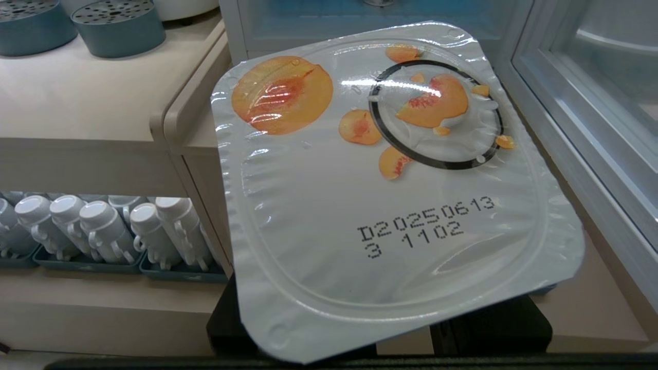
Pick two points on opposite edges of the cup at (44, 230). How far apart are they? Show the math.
Actual size ≈ 16.9 cm
Edges: (26, 197), (62, 260)
Size in pixels = sqrt((62 - 26)^2 + (260 - 197)^2) = 73 px
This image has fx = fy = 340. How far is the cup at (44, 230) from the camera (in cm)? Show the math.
Depth = focal length * actual size / size in pixels = 340 * 16.9 / 73 = 78.7 cm
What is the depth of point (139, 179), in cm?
42.2
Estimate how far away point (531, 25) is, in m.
0.36
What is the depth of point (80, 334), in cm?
90.8
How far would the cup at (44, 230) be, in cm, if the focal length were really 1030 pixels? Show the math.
Depth = focal length * actual size / size in pixels = 1030 * 16.9 / 73 = 238.5 cm
